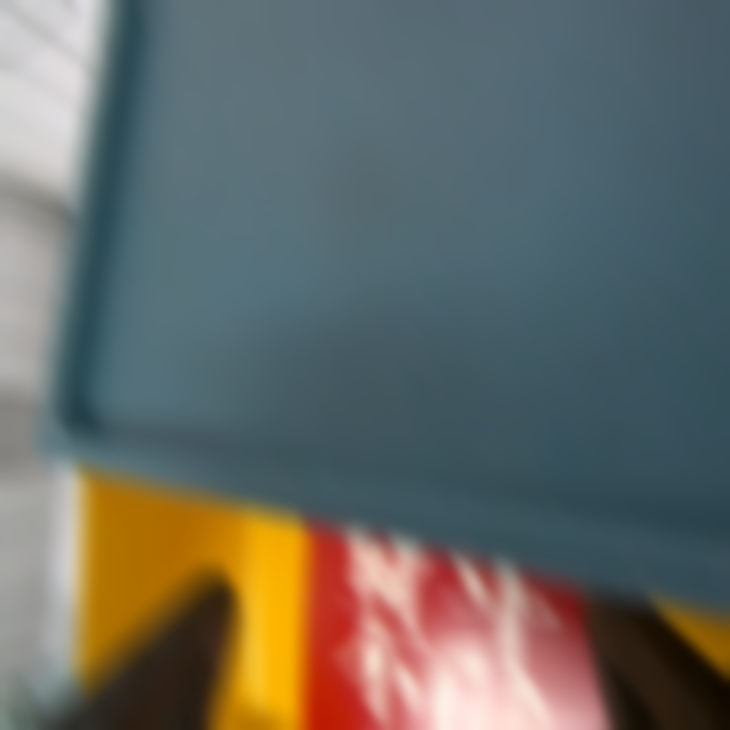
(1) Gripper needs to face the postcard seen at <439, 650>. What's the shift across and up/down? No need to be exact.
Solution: 0.01m to the right and 0.04m down
